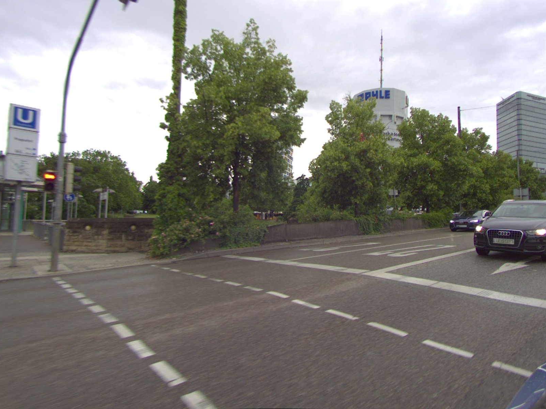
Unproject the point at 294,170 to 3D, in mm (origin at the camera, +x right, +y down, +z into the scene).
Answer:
(1015, -1509, 15700)

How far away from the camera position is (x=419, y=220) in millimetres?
22927

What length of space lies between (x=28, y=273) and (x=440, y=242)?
13.8 m

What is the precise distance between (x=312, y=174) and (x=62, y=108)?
52.1 feet

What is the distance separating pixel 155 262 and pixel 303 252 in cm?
493

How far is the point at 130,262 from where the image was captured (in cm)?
1102

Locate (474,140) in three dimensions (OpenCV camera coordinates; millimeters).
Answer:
(20670, -6286, 34480)

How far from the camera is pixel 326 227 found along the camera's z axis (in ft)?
55.7

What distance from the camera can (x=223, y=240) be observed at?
516 inches

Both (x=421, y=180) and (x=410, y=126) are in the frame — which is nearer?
(x=421, y=180)

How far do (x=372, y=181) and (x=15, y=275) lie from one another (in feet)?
54.8

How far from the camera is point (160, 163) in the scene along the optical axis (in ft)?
43.4

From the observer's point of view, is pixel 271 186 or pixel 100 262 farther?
pixel 271 186

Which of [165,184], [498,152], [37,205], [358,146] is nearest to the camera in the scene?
[165,184]

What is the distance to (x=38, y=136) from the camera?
415 inches

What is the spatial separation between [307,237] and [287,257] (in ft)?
18.6

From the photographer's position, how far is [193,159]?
588 inches

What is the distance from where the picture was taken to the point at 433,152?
2681 centimetres

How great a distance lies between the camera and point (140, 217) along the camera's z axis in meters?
15.8

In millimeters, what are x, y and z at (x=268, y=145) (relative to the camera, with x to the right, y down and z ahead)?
(-206, -2526, 14919)

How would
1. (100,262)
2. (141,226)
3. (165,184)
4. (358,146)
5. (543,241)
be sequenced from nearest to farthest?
(543,241)
(100,262)
(165,184)
(141,226)
(358,146)

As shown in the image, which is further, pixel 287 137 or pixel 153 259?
pixel 287 137

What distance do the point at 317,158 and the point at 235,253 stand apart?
916cm
